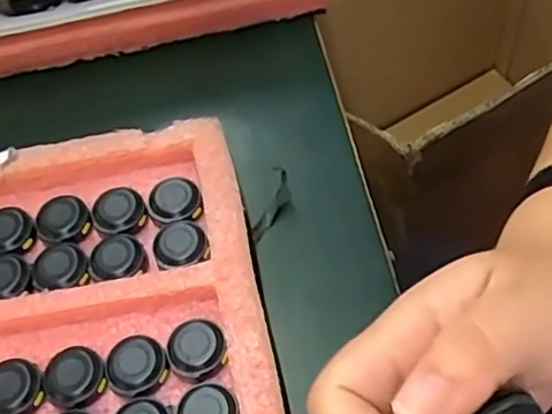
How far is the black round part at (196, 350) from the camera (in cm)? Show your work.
Edge pixels: (196, 319), (196, 382)
True size ≈ 3.1 cm
Size in the image = 382 − 319 = 63 px
Focal length ≈ 670 px
Distance from the camera = focal length × true size ÷ size in the image = 670 × 3.1 ÷ 63 = 33.0 cm
